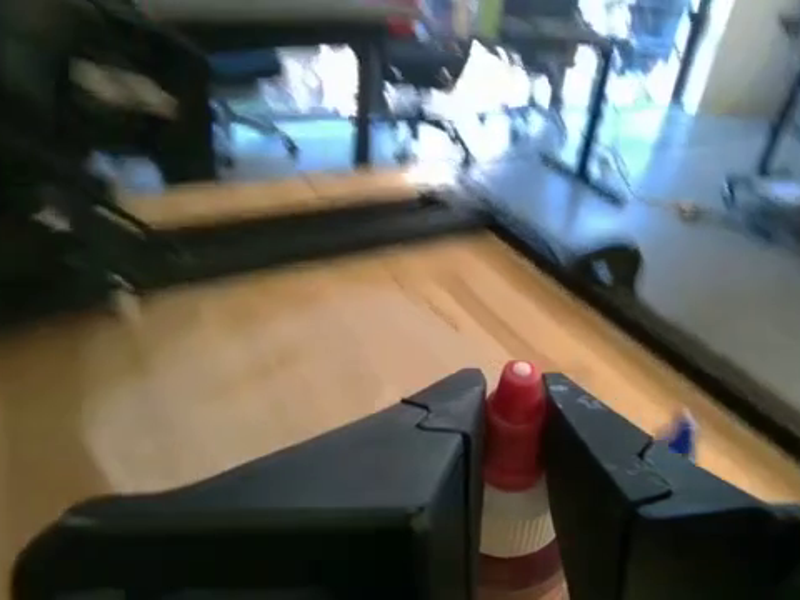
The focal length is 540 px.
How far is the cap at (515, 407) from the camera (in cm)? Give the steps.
Actual size ≈ 2.3 cm
Opposite edges: (511, 491), (518, 361)
Apparent size = √((518 - 511)² + (491 - 361)²) = 130 px
Distance from the camera = focal length · actual size / apparent size = 540 · 2.3 / 130 = 9.6 cm
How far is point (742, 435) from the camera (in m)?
0.328
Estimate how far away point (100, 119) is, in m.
0.219
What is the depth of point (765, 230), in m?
2.830
